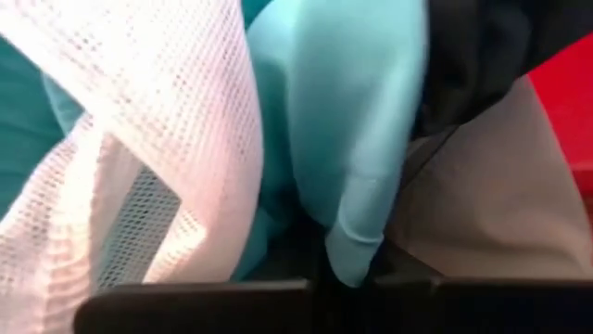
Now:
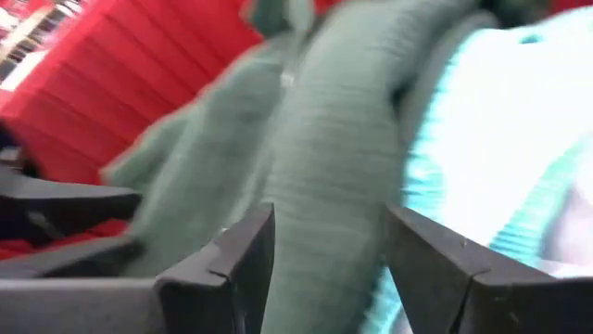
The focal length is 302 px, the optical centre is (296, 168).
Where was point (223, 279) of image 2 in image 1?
on the gripper
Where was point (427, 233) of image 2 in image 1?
on the gripper
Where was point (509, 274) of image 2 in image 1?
on the gripper
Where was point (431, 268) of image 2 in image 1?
on the gripper
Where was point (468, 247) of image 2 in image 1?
on the gripper
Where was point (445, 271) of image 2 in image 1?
on the gripper
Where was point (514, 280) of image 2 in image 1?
on the gripper
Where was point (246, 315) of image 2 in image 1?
on the gripper
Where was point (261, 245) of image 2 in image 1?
on the gripper
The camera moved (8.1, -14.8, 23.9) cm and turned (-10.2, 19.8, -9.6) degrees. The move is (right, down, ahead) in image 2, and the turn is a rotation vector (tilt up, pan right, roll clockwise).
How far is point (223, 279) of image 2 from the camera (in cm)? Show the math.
In image 1: it moves with the camera, so can't triangulate
Depth by eye ≈ 5.5 cm
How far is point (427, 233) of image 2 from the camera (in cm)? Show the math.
In image 1: it moves with the camera, so can't triangulate
Depth by eye ≈ 7.6 cm
